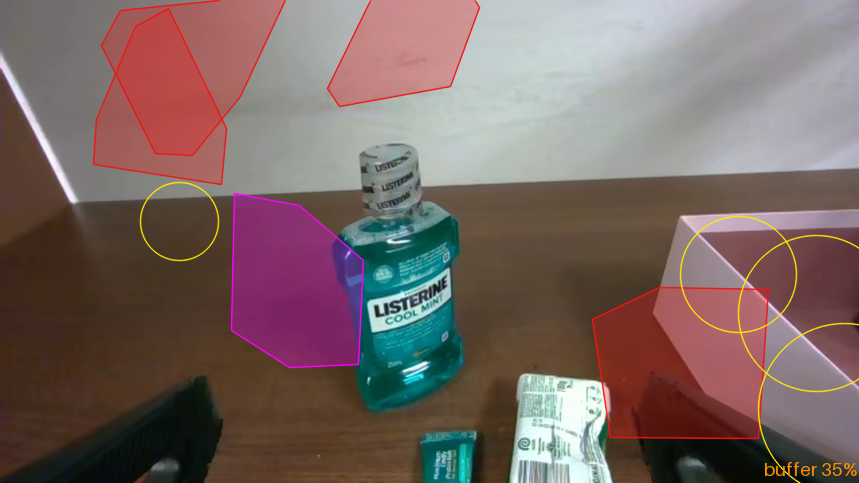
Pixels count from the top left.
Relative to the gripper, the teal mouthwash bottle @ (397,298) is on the left.
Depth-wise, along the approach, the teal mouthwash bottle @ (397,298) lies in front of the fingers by 14.0 centimeters.
